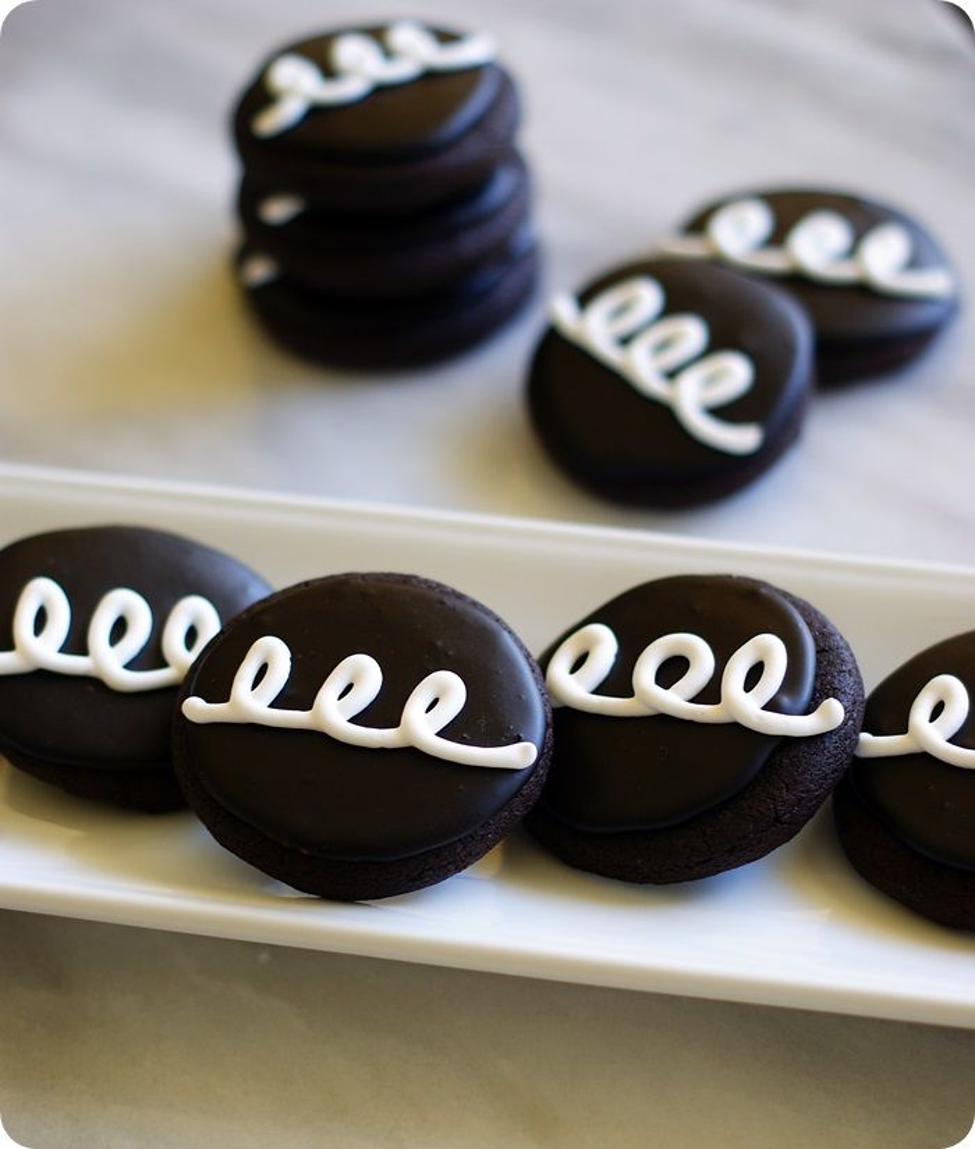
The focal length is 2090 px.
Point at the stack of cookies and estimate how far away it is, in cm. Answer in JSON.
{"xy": [382, 197], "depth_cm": 44.9}
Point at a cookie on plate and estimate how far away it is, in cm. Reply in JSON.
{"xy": [364, 736], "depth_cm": 34.4}
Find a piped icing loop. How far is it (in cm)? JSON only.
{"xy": [353, 702], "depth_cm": 34.8}
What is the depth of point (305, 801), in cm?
34.2
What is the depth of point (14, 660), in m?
0.37
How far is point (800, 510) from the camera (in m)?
0.46
